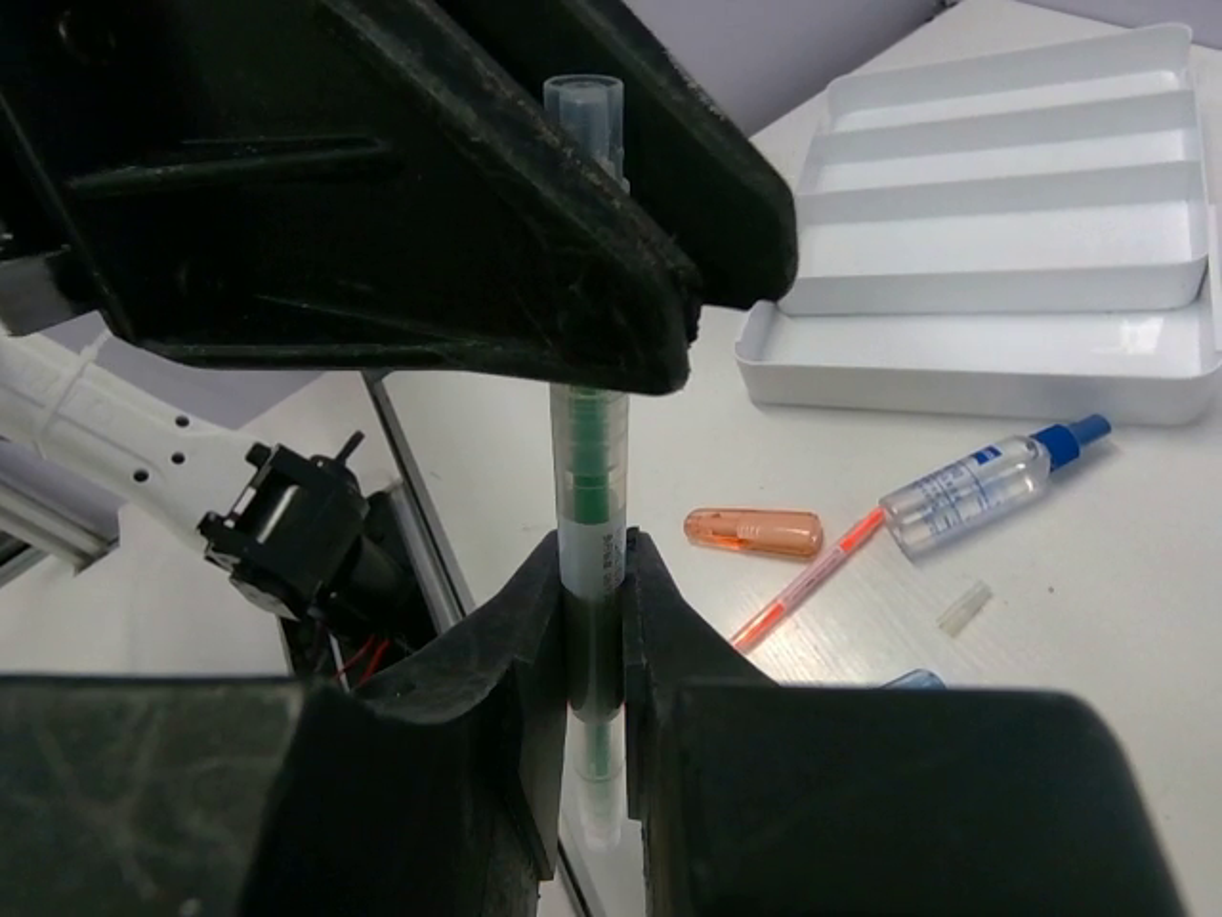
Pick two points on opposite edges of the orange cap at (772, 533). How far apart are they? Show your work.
Real span ≈ 8.6 cm
Opposite edges: (684, 530), (823, 536)
Apparent span = √((823 - 684)² + (536 - 530)²) = 139 px
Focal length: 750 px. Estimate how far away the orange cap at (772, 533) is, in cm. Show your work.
Depth = focal length × real span / apparent span = 750 × 8.6 / 139 = 46.4 cm
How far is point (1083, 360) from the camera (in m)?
0.450
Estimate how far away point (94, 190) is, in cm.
9.2
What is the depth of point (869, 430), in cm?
47.7
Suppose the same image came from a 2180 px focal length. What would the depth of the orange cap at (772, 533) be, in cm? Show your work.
Depth = focal length × real span / apparent span = 2180 × 8.6 / 139 = 134.9 cm
